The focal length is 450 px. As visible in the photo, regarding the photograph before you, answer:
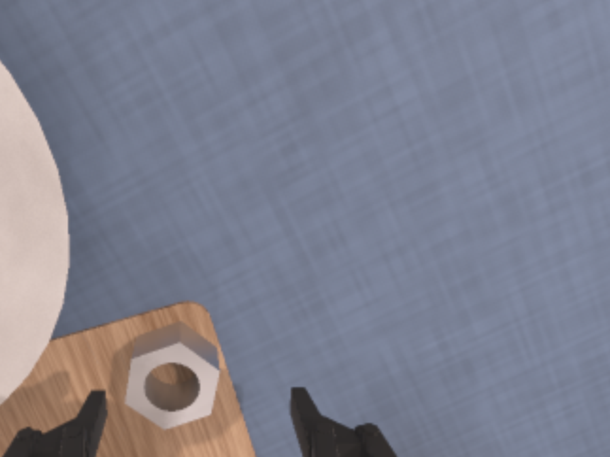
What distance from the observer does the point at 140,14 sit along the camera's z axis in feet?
0.551

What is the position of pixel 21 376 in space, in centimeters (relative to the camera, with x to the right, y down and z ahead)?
(-12.1, 6.3, 17.0)

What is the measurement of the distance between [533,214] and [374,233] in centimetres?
7.2

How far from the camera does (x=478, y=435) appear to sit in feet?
0.863

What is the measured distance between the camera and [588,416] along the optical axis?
0.275m

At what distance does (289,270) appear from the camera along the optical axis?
8.37 inches

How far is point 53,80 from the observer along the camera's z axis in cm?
16.5

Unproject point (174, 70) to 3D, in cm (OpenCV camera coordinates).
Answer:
(-5.4, -6.4, 17.7)

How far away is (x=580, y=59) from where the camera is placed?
0.718ft

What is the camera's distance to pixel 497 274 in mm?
238

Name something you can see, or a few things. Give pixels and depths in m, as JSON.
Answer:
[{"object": "nut", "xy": [172, 395], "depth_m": 0.202}]

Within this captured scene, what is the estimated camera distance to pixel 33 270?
0.540 feet

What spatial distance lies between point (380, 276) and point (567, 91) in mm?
108
